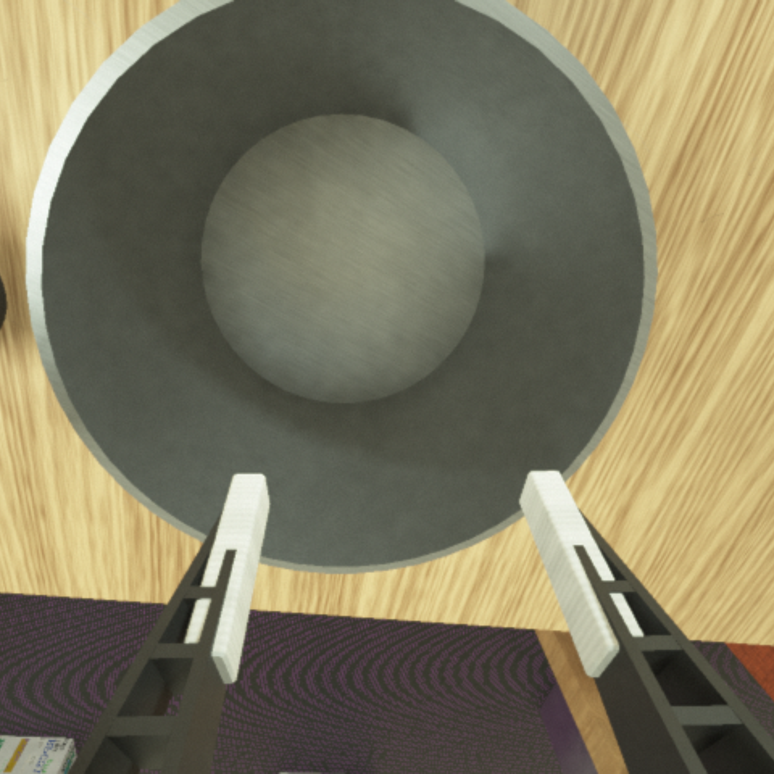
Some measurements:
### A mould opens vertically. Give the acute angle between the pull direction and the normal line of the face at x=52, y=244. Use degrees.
90 deg.

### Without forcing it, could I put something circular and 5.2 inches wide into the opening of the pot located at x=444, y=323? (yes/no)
Yes.

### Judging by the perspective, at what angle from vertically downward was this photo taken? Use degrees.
26 deg.

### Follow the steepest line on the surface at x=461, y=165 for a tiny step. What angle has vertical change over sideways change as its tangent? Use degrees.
78 deg.

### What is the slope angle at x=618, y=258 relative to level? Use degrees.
90 deg.

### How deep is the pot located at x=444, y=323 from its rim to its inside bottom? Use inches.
5.4 inches.

